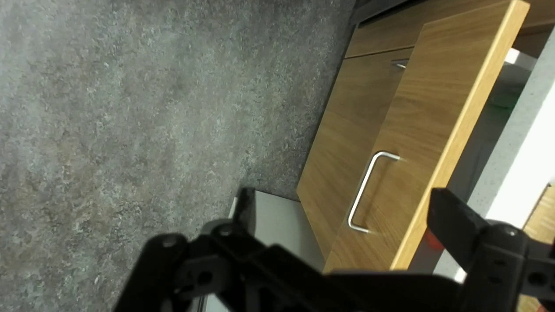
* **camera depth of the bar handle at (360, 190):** 42.4 centimetres
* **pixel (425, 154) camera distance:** 34.5 centimetres
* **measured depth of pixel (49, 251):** 119.0 centimetres
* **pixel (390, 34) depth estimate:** 69.5 centimetres
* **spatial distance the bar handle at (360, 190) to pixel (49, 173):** 115.0 centimetres
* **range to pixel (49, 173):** 113.0 centimetres
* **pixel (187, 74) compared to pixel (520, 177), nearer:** pixel (520, 177)
